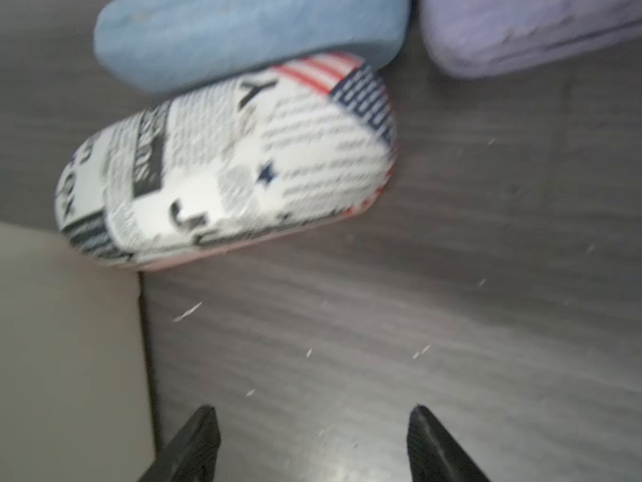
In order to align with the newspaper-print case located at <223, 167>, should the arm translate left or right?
From what I can see, left.

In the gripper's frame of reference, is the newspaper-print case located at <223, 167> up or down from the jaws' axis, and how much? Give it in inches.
The gripper should go 2.2 in up.

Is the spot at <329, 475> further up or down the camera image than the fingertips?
The spot at <329, 475> is further down in the camera image.

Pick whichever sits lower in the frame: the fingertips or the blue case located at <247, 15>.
In the frame, the fingertips appear lower than the blue case located at <247, 15>.

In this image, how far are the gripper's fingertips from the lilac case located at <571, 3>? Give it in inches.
About 6.2 in.

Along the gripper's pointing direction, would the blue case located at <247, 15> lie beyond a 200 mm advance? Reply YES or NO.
NO

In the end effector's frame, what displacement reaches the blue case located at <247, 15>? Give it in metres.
In the end effector's own frame, reaching the blue case located at <247, 15> takes a move of 0.031 m left, 0.106 m up and 0.095 m forward.

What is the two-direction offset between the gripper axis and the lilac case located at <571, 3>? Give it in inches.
It's 3.5 in right and 4.2 in up in the gripper's frame.

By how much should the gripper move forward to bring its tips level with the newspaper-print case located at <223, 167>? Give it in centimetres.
Still 5.5 cm.

